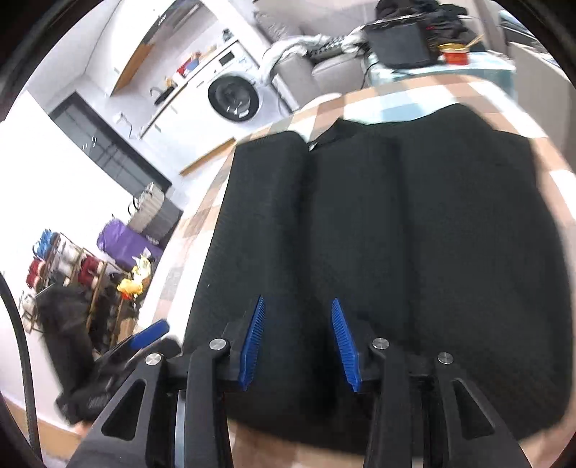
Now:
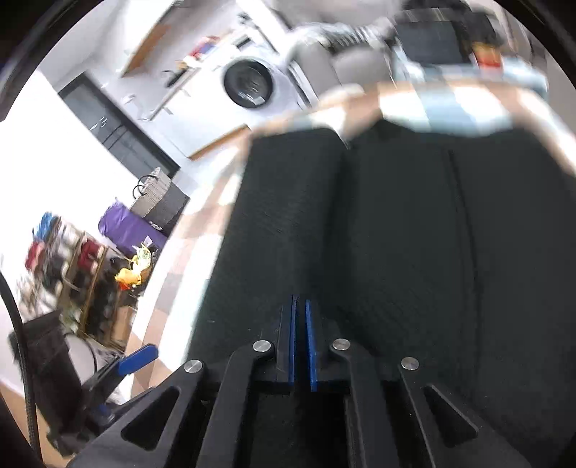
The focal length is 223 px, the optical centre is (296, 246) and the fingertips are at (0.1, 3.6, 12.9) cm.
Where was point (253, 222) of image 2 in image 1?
[236, 221]
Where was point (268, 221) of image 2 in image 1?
[248, 219]
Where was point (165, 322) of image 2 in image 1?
[169, 308]
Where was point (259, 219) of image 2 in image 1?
[241, 218]
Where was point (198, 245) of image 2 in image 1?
[195, 242]
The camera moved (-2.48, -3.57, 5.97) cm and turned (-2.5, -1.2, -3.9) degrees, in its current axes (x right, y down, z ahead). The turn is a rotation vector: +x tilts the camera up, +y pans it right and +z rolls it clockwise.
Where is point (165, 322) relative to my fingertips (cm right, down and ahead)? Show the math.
Match in image 1: (169, 308)
Lens distortion: too large to triangulate
Depth by eye ≈ 26.8 cm
Right of the camera ≈ -19.0 cm
Down from the camera ≈ 11.0 cm
From the fingertips = (right, down, depth) - fingertips = (-19.0, 11.0, 26.8) - (0.1, 3.6, 12.9) = (-19.1, 7.4, 13.9) cm
Between the fingers? no
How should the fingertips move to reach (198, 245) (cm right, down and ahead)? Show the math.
Match in image 1: (195, 242)
Lens distortion: too large to triangulate
Depth by eye ≈ 32.5 cm
Right of the camera ≈ -15.4 cm
Down from the camera ≈ -0.2 cm
From the fingertips = (right, down, depth) - fingertips = (-15.4, -0.2, 32.5) - (0.1, 3.6, 12.9) = (-15.5, -3.8, 19.6) cm
Between the fingers? no
